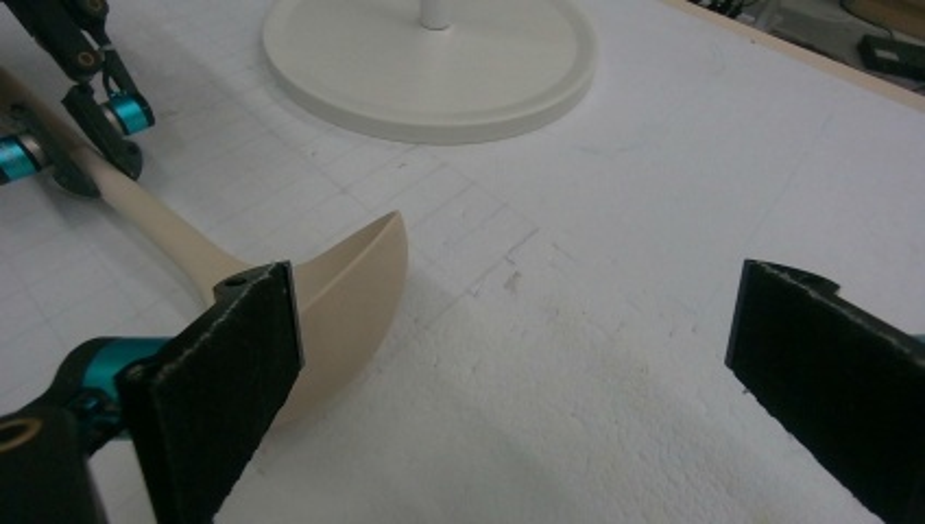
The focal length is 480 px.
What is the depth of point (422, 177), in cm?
22.7
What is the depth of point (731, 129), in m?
0.266
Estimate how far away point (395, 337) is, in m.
0.174
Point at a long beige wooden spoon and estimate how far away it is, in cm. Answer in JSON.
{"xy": [352, 278], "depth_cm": 11.9}
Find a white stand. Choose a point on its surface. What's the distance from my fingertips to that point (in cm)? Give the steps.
Where the fingertips would meet: pixel (499, 289), depth: about 11.2 cm
White stand: pixel (415, 77), depth: about 25.8 cm
Ahead = object depth - fingertip depth = 25.8 - 11.2 = 14.6 cm
Right of the fingertips: about -3.4 cm
Down from the fingertips: about -10.7 cm
Distance = sqrt(ahead^2 + right^2 + down^2) = sqrt(14.6^2 + (-3.4)^2 + (-10.7)^2) = 18.4 cm
